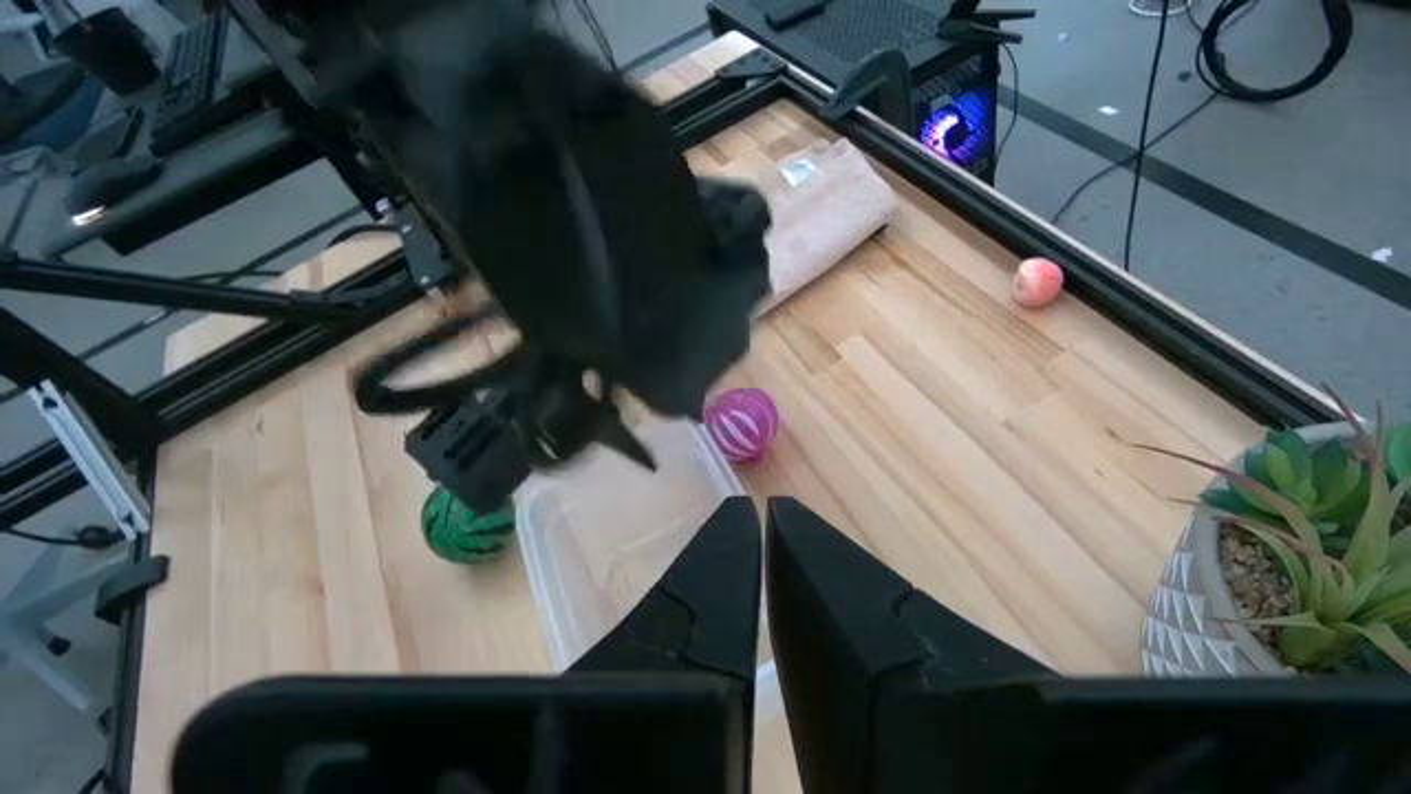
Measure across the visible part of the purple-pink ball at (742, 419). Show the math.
Real span ≈ 4.8 cm
Edge pixels: (728, 390), (760, 455)
Span in pixels = √((760 - 728)² + (455 - 390)²) = 72 px
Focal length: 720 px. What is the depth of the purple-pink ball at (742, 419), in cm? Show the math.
Depth = focal length × real span / span in pixels = 720 × 4.8 / 72 = 48.0 cm
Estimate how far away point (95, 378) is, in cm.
62.7
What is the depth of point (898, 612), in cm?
6.9
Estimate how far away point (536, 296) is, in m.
0.18
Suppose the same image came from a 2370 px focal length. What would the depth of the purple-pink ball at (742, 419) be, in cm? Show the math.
Depth = focal length × real span / span in pixels = 2370 × 4.8 / 72 = 158.0 cm
